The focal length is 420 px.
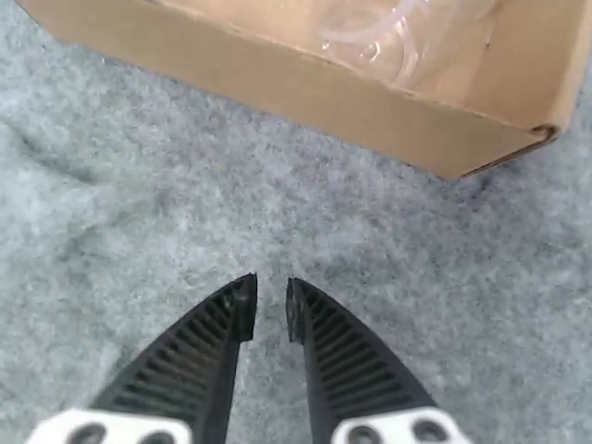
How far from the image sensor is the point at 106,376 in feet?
0.44

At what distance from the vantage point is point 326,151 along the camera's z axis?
0.15 metres

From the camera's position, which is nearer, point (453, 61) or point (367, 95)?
point (367, 95)

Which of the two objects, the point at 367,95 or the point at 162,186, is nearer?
the point at 367,95

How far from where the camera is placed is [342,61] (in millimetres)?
148

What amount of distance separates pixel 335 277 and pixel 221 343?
0.175ft

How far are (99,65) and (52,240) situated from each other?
0.06 m

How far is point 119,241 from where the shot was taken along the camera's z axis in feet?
0.45

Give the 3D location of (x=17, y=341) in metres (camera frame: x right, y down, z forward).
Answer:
(-0.091, 0.038, 0.132)

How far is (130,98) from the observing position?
14.2cm

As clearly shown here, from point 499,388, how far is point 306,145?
0.348 ft

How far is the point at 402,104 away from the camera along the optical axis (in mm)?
105

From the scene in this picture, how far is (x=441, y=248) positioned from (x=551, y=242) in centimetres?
4.0

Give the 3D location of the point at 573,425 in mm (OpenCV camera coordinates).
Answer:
(93, 70, 143)

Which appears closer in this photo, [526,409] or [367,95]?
[367,95]

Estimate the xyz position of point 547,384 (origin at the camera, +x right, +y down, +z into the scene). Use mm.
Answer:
(83, 56, 144)

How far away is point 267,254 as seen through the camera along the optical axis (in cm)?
14.0

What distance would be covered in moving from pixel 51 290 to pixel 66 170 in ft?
0.13

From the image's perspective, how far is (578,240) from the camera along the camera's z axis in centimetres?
14.9

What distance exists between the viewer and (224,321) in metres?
0.11

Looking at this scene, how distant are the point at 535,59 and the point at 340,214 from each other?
0.234 ft
